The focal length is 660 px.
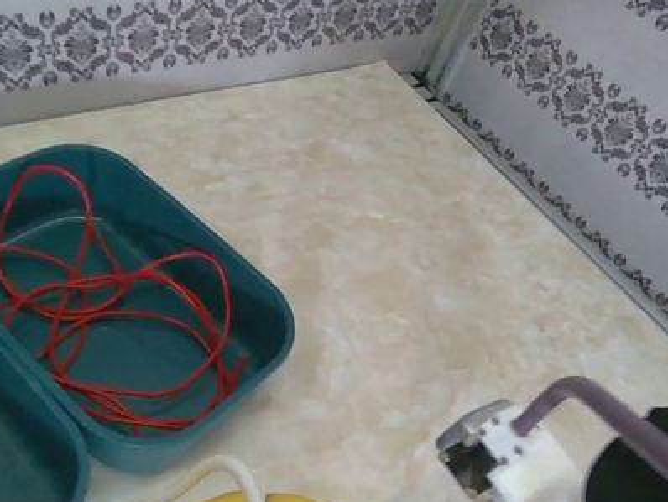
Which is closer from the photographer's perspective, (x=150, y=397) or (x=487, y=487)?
(x=487, y=487)

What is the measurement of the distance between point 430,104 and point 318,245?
0.295 m

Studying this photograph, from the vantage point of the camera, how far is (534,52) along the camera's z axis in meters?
0.777

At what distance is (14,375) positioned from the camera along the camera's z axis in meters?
0.359

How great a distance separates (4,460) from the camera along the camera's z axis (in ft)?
1.233

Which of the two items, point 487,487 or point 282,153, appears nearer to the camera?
point 487,487

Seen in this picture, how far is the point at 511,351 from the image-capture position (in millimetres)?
568

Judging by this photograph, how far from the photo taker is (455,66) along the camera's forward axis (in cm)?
86.3

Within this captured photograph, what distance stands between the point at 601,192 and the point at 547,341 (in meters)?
0.243

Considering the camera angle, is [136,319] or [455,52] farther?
[455,52]

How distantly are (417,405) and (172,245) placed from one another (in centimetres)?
22.1

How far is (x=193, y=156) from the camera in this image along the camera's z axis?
0.617 metres

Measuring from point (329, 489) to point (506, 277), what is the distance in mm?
284

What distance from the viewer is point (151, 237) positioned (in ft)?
1.653

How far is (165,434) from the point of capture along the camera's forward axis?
0.418 metres

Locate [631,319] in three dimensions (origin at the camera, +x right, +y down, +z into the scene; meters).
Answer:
(0.274, 0.065, 0.640)

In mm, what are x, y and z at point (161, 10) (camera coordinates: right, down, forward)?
(-156, -218, 596)

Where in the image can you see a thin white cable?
[222, 467]
